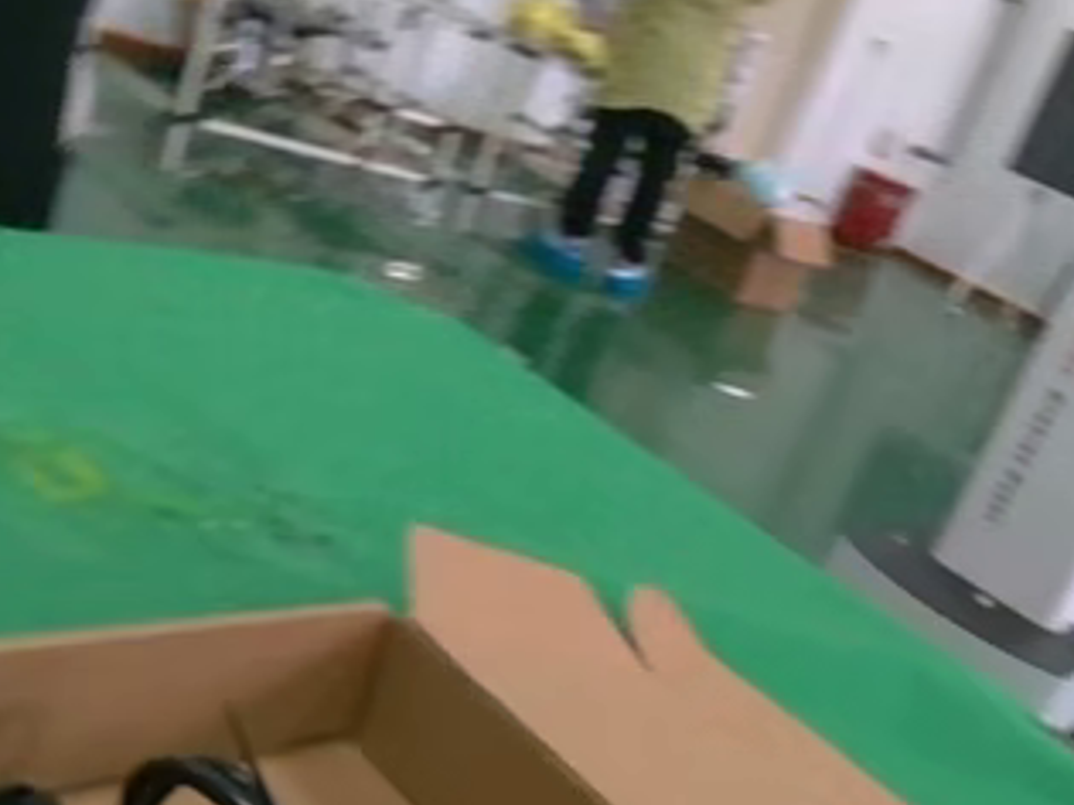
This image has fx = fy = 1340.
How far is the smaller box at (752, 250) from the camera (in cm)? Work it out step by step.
Actual size ~ 61.6 cm
Endpoints: (683, 216), (808, 278)
Size in the image = sqrt((808 - 683)**2 + (278 - 216)**2) = 140 px
Depth = focal length * actual size / size in the image = 1340 * 61.6 / 140 = 589.6 cm
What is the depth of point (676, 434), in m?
3.822
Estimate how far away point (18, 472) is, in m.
0.553
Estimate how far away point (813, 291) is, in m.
6.322
